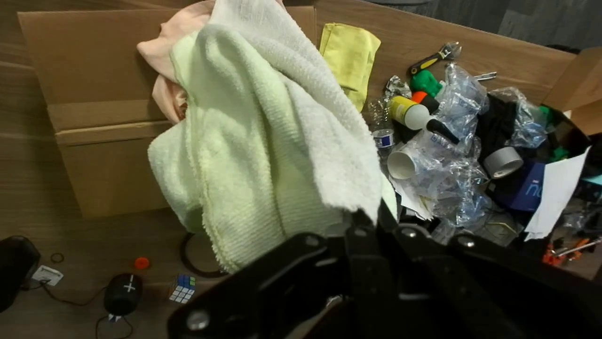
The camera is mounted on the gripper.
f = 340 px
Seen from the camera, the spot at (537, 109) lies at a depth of 42.6 inches.
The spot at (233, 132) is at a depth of 7.1 inches.
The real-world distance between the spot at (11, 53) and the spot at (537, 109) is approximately 54.8 inches.
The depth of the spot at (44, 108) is 30.8 inches.
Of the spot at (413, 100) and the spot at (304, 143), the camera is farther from the spot at (413, 100).
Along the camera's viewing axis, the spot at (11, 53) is 28.5 inches out.
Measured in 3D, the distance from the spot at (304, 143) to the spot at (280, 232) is 1.7 inches.
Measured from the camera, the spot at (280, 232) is 6.5 inches away.
